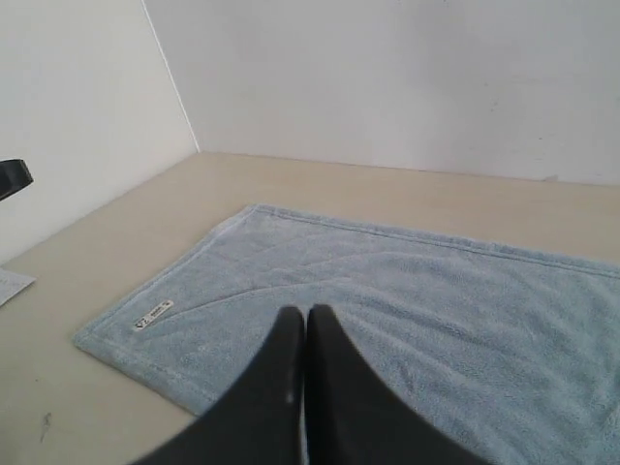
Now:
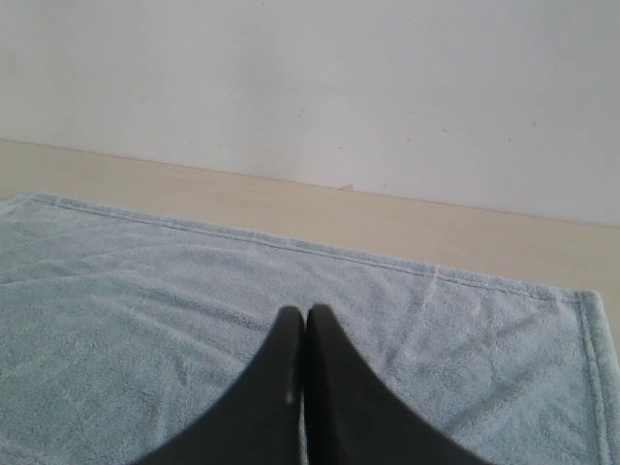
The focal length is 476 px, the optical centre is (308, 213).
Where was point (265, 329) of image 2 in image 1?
[480, 342]
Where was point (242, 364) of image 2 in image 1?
[462, 376]
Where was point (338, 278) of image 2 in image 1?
[551, 288]
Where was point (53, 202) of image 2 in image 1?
[273, 213]
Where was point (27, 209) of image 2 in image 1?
[255, 221]
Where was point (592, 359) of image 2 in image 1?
out of view
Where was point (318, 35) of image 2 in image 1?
[510, 27]
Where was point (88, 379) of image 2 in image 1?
hidden
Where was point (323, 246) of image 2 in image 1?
[530, 251]
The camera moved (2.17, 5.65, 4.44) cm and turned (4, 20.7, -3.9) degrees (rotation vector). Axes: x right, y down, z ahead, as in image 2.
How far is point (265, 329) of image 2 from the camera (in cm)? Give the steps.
Match in image 1: (480, 342)
Lens distortion: small
Corrected for the turn = (480, 342) rotated by (-4, -20.7, 3.9) degrees = (293, 375)
Shift in y = 375 - 329 = 46 px
Pixels from centre = 375 - 213 = 162 px
Depth = (focal length * move down - pixels from centre * move ahead) / shift = (476 * 5.65 - 162 * 4.44) / 46 = (2689.4 - 719.28) / 46 = 1970.12 / 46 = 42.8 cm
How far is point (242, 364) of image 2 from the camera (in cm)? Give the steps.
Match in image 1: (462, 376)
Lens distortion: small
Corrected for the turn = (462, 376) rotated by (-4, -20.7, 3.9) degrees = (274, 410)
Shift in y = 410 - 364 = 46 px
Pixels from centre = 410 - 213 = 197 px
Depth = (focal length * move down - pixels from centre * move ahead) / shift = (476 * 5.65 - 197 * 4.44) / 46 = (2689.4 - 874.68) / 46 = 1814.72 / 46 = 39.5 cm
